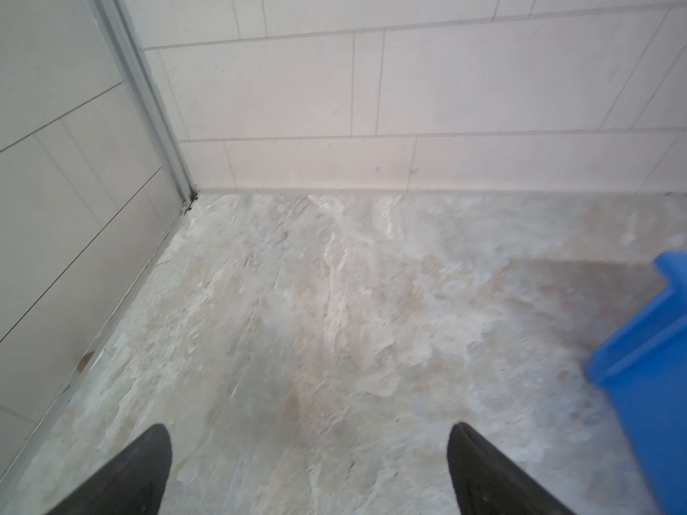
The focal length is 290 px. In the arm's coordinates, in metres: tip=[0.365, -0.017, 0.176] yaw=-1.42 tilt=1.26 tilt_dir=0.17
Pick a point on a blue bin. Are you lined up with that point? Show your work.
Blue bin: pixel (657, 364)
Where the gripper would land if it went straight down: (332, 507)
Offset right in the picture ≈ 0.227 m
Offset up in the picture ≈ 0.062 m
Picture right, in the arm's axes = (cos(yaw), sin(yaw)) = (cos(-1.42), sin(-1.42)) = (0.150, -0.989)
Picture up, in the arm's axes = (-sin(yaw), cos(yaw)) = (0.989, 0.150)
Move = offset right × picture right + offset up × picture up = 0.227 × (0.150, -0.989) + 0.062 × (0.989, 0.150) = (0.095, -0.215) m
New position = tip + move = (0.365, -0.017) + (0.095, -0.215) = (0.460, -0.232) m
Length of the move = √(0.095² + (-0.215)²) = 0.235 m
Lined up (within 0.02 m)? 0.235 ≥ 0.02, so no
